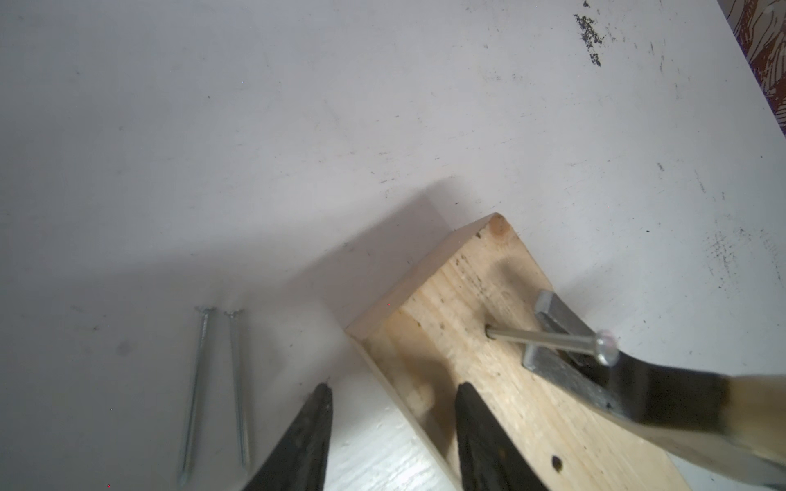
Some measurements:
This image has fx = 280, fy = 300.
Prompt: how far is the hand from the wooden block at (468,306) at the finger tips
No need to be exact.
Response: 0.04 m

